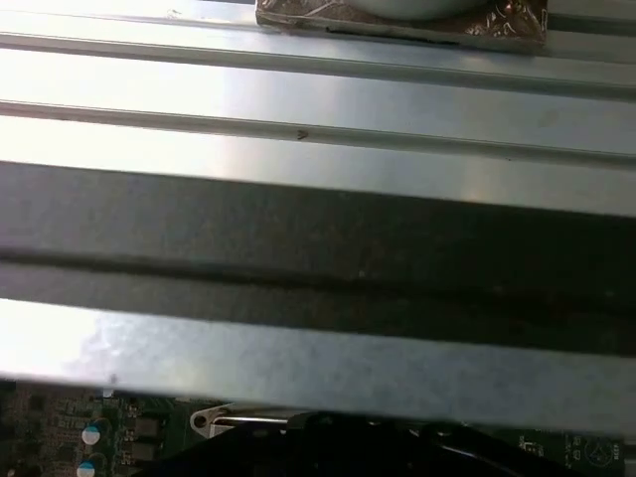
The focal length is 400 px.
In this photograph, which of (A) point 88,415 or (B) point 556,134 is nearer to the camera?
(A) point 88,415

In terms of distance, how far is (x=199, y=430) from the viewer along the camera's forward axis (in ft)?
0.57

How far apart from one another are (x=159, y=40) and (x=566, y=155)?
234 mm

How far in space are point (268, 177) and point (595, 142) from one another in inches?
6.96

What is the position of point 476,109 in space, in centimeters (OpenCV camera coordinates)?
(8.8, -7.2, 21.3)

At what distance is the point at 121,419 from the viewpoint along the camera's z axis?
6.90 inches

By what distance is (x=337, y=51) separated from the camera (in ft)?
0.72

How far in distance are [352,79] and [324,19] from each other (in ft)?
0.11

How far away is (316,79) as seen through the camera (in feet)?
0.71

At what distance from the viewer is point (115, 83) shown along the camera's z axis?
0.22m

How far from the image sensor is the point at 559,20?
222 mm

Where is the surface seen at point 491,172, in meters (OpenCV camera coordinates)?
(0.093, -0.037, 0.208)

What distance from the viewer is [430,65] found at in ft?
0.71

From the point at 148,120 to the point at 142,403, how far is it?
0.15m

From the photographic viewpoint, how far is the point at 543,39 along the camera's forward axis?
0.21 meters
